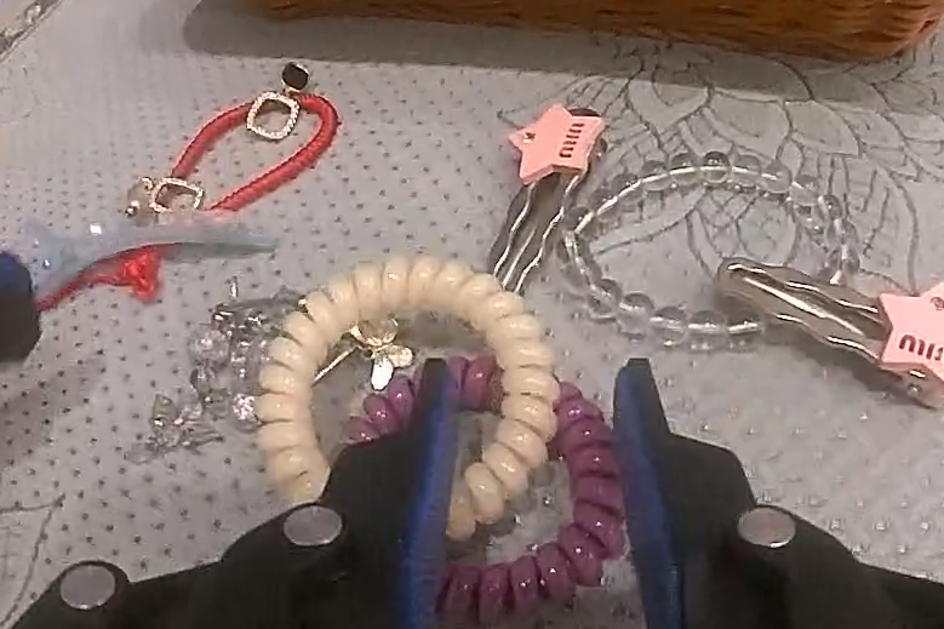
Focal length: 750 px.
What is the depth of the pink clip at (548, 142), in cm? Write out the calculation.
True size ≈ 2.0 cm
Edge pixels: (517, 149), (600, 133)
Size in the image = √((600 − 517)² + (149 − 133)²) = 85 px
Depth = focal length × true size ÷ size in the image = 750 × 2.0 ÷ 85 = 17.6 cm
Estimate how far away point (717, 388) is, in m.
0.140
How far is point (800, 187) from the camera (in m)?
0.175
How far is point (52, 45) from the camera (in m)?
0.296
